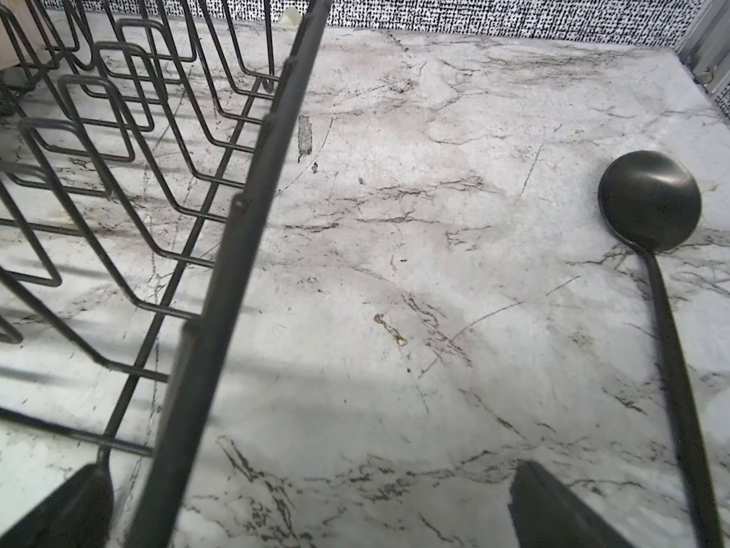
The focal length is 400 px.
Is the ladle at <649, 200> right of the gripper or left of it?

Hmm, right.

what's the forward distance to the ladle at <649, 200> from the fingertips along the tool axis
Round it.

The ladle at <649, 200> is 14 centimeters ahead.

